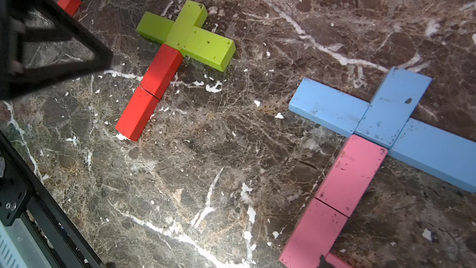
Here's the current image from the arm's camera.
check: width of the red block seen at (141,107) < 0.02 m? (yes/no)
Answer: no
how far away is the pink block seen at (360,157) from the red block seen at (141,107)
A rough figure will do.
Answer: around 0.24 m
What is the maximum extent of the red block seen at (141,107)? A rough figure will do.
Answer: around 0.06 m
